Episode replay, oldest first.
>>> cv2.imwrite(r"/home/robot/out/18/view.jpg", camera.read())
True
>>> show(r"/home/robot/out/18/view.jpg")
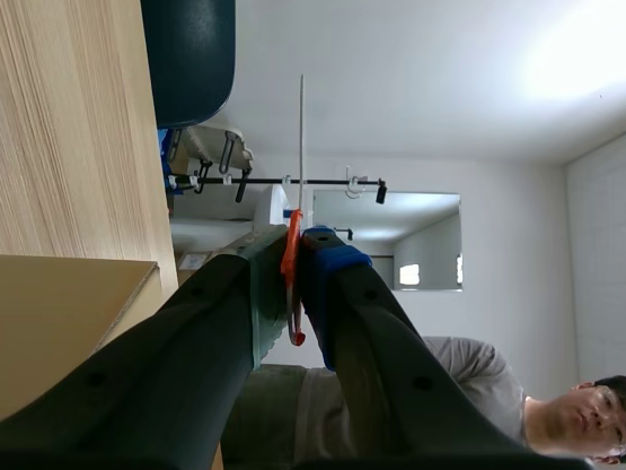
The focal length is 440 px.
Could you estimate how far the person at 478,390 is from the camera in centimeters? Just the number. 95.7
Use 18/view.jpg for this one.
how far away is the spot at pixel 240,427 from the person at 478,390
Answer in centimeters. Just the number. 56.6
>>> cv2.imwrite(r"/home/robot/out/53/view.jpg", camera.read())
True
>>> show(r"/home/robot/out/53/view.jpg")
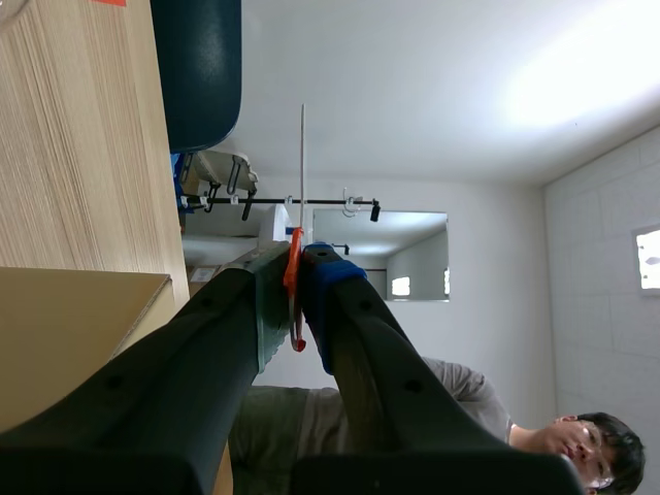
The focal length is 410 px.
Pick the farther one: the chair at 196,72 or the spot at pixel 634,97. spot at pixel 634,97
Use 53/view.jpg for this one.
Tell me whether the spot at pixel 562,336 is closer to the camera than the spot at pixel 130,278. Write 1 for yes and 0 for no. 0
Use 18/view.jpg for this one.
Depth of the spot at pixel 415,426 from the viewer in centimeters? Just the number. 5.8
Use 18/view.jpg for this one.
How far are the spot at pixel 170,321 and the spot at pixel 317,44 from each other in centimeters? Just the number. 155.8
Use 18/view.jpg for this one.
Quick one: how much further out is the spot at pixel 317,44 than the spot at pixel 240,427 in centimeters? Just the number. 41.2
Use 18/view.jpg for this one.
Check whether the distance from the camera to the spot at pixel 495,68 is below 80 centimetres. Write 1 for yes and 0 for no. 0
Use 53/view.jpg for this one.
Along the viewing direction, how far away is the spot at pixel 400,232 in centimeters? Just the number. 274.2
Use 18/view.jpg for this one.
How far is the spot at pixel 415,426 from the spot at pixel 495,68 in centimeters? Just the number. 177.0
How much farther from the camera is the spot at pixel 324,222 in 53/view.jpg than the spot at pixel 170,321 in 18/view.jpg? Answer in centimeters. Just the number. 259.7
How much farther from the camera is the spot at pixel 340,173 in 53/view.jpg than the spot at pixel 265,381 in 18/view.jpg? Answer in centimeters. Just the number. 135.1
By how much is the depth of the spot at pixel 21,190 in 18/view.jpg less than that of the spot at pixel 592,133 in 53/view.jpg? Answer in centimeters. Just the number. 162.4
